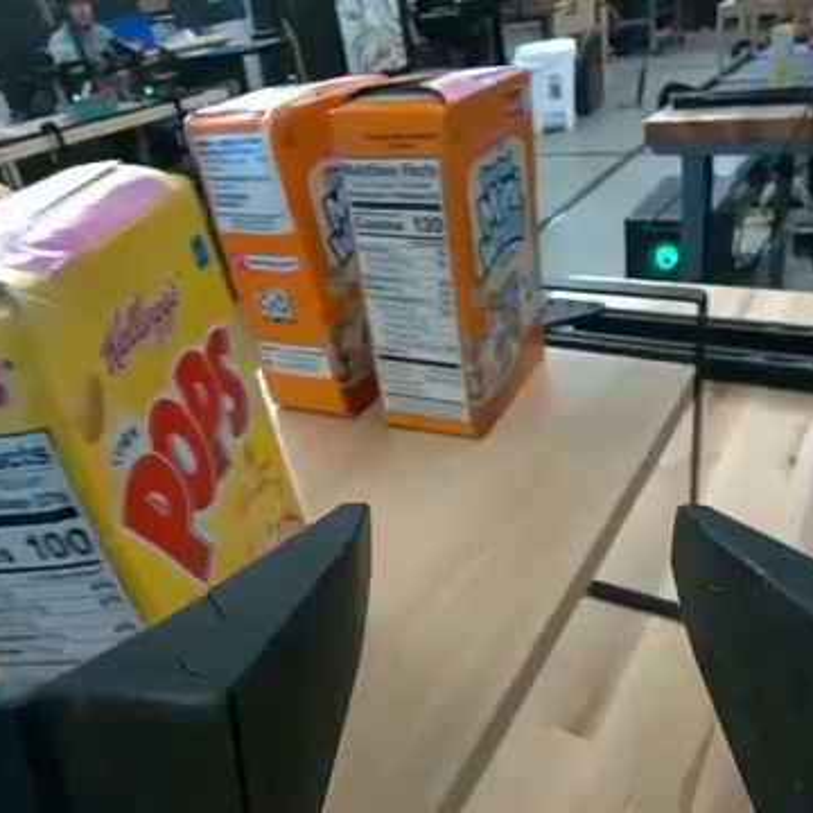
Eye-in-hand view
[INFO] range to the orange box at <432, 132> (cm): 21.9
[INFO] the orange box at <432, 132> actual length (cm): 12.3
[INFO] the yellow box at <57, 432> camera range (cm): 11.7
[INFO] distance the orange box at <432, 132> to the yellow box at <57, 432> (cm): 14.6
